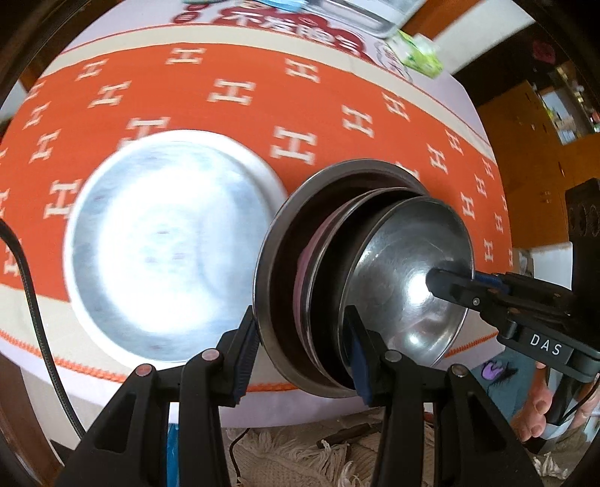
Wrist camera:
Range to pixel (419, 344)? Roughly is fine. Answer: Roughly 5 inches
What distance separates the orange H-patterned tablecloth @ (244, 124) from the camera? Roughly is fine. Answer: Roughly 9 inches
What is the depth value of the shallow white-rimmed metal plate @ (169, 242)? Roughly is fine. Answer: Roughly 7 inches
